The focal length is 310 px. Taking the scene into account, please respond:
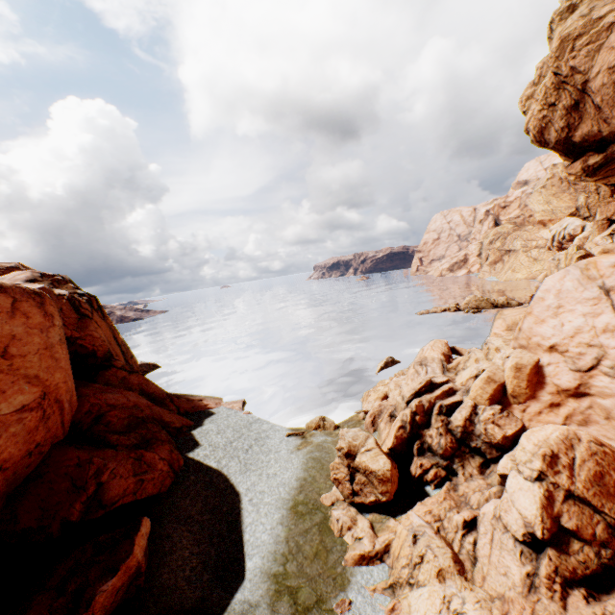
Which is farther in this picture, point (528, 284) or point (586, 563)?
point (528, 284)

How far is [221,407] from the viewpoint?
1169 inches

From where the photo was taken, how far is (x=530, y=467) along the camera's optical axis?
912 centimetres

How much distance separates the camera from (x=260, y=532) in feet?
44.4

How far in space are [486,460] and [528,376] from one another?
452 centimetres

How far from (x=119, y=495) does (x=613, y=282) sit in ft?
74.4

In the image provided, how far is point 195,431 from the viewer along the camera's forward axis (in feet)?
73.5

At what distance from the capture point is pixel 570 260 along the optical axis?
58812 millimetres

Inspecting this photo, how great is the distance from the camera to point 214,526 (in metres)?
14.0

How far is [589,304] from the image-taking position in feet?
40.3

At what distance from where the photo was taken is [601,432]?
39.5ft

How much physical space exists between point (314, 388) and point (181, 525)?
19.0m

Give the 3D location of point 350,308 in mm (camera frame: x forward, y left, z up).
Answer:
(77250, -10743, -362)

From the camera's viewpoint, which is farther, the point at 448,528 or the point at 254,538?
the point at 254,538

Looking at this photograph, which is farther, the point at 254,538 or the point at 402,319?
the point at 402,319

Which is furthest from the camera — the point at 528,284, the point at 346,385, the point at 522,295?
the point at 528,284

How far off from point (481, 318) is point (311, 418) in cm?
3632

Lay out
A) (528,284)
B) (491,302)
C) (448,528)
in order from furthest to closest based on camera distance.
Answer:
(528,284), (491,302), (448,528)

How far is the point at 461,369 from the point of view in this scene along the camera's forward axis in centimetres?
1777

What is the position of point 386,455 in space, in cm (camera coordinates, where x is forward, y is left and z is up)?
(1505, -388, -726)

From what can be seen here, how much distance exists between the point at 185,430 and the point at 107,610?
47.1ft

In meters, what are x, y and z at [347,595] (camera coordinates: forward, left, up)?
(10.97, -1.42, -10.27)

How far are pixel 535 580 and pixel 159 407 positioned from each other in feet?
77.1
